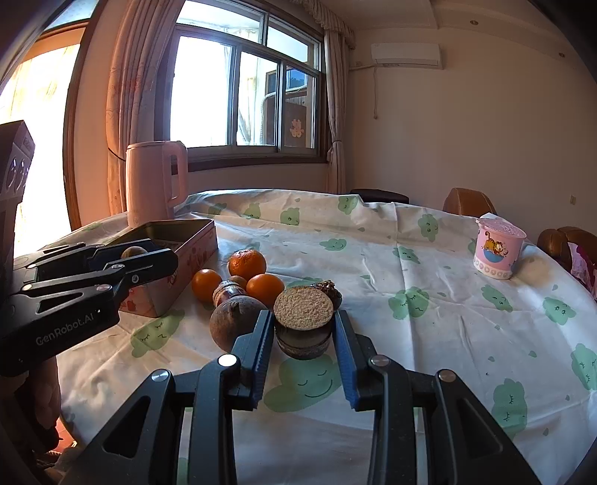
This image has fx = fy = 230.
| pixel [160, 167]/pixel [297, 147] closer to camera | pixel [160, 167] |
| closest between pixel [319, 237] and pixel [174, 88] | pixel [319, 237] |
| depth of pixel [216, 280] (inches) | 8.9 |
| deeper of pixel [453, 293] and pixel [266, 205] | pixel [266, 205] |
